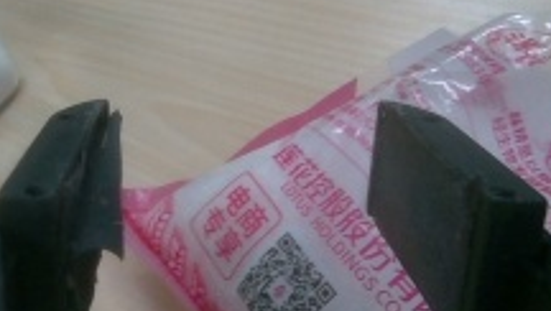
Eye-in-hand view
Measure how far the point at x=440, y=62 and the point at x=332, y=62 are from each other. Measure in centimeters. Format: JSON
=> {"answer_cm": 8.7}
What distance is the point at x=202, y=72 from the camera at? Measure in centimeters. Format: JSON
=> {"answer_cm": 26.6}
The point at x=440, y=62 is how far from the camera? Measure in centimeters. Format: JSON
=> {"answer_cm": 18.2}
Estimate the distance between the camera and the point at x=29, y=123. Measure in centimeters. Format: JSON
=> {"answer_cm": 24.8}
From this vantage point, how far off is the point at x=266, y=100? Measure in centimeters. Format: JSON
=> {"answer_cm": 24.9}
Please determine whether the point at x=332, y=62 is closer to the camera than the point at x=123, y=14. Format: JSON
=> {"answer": true}
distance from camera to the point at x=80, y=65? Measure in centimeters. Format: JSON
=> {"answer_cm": 27.7}
